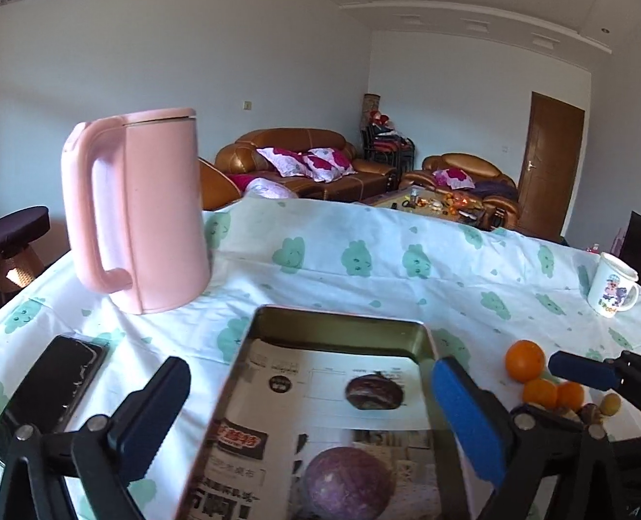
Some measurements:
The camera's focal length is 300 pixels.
1. What's the camera depth reading for the spot at (x=435, y=261)? I need it in feet. Number only.
1.4
2. Give me the range from the camera to the spot at (x=212, y=456). I need it in feet. Number only.
0.5
3. How long would a straight line from the spot at (x=503, y=137) to the spot at (x=412, y=32) be? I need it in feet. Number only.
7.0
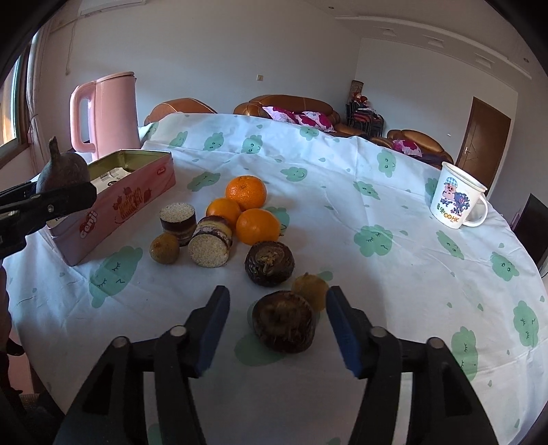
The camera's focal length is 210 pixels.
4. What's the camera depth reading for the spot at (x=337, y=187)? I need it in feet. Number only.
1.1
5. Give me the range from the camera to the spot at (x=211, y=198). I need it in feet. Number only.
0.8
6. How long would a straight line from the spot at (x=225, y=386) to the spot at (x=318, y=79) be? I need it in feet. Number only.
13.4
